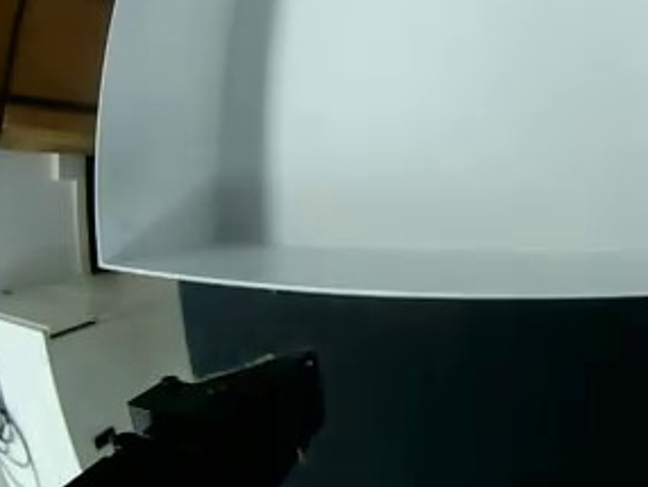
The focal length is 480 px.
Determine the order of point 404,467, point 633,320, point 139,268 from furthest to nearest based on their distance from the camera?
point 404,467 → point 633,320 → point 139,268

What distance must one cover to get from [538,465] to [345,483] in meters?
0.168

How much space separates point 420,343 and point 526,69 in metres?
0.219

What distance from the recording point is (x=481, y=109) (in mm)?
317

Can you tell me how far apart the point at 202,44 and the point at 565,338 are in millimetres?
356

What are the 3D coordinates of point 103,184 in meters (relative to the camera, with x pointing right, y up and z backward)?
(-0.138, 0.030, -0.268)

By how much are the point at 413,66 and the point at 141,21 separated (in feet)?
0.656

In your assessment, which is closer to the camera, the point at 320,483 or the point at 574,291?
the point at 574,291

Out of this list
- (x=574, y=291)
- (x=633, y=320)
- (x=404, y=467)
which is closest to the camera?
(x=574, y=291)

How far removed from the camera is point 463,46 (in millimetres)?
316

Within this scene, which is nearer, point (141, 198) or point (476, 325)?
point (141, 198)

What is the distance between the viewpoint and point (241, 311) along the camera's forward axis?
0.401 metres

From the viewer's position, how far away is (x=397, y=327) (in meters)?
0.357

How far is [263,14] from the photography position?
0.368 meters

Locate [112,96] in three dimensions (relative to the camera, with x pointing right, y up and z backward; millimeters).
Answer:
(-137, 82, -265)

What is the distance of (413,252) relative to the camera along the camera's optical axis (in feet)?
1.101

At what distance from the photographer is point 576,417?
31.8cm

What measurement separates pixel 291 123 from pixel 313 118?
0.064 ft

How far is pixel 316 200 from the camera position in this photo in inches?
14.43

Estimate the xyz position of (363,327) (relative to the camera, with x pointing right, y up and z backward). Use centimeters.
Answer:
(2.9, -6.4, -36.6)

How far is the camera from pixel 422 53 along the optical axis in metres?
0.327

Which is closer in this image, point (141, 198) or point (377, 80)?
point (141, 198)
